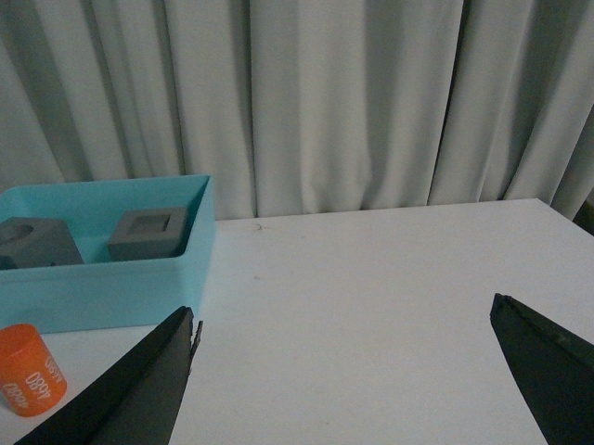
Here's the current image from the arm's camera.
Input: If this camera image were flipped horizontally once, which side of the square-recess cube at pixel [145, 234] would the small orange cylinder at pixel [32, 379] be on: right or left? Answer in JSON.
Output: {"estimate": "right"}
Input: If you traced a finger across the picture starting from its left side, would it hit the square-recess cube at pixel [145, 234] after the small orange cylinder at pixel [32, 379]? Answer in JSON.
Output: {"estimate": "yes"}
Input: To centre the box at pixel [102, 303] in the photo, should the camera be panned right or left? Answer in JSON.
Output: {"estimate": "left"}
Input: Pulling the box at pixel [102, 303] to centre it in the picture: is the leading edge its right or left side? Answer in JSON.
Output: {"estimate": "right"}
